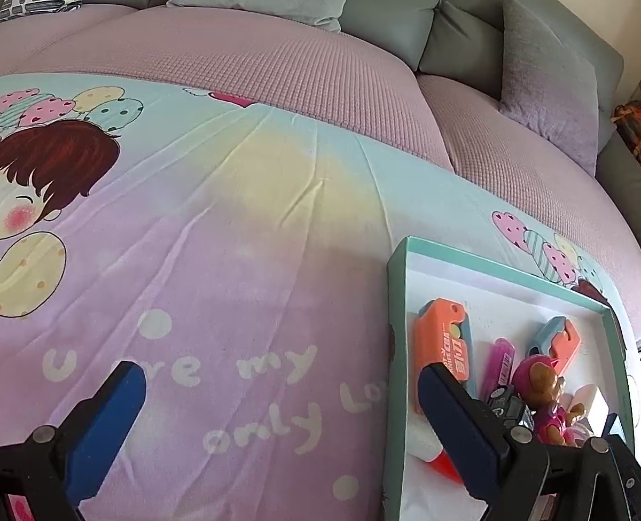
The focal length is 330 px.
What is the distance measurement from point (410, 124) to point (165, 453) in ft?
1.514

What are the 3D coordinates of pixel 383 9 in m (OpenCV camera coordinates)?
(0.187, -0.648, 0.660)

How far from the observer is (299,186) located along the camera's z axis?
0.252 metres

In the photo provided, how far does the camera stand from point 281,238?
8.61 inches

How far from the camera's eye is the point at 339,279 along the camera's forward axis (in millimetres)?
214

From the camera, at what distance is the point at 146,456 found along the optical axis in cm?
11.9

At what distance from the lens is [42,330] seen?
0.433ft

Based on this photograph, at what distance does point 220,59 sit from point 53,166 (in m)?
0.294

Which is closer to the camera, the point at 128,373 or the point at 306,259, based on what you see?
the point at 128,373

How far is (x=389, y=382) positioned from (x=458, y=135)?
482 millimetres

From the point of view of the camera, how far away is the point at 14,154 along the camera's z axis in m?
0.180

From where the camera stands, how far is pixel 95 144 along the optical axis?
8.51 inches

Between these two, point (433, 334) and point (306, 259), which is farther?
point (306, 259)

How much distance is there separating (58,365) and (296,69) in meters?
0.455

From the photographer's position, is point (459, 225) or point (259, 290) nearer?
point (259, 290)

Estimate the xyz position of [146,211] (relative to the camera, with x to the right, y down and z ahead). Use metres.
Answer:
(-0.116, -0.034, 0.197)

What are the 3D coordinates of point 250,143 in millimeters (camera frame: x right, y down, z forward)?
(-58, -102, 267)

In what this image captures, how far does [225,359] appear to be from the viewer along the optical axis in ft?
0.533

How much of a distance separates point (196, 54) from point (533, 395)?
535 mm

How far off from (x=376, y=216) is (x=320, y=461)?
0.598 feet

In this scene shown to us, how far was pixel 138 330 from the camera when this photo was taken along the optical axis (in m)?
0.155

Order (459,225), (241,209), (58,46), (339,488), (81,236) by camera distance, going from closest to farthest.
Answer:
1. (339,488)
2. (81,236)
3. (241,209)
4. (459,225)
5. (58,46)

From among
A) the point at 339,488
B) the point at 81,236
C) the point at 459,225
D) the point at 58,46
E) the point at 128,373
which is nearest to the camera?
the point at 128,373
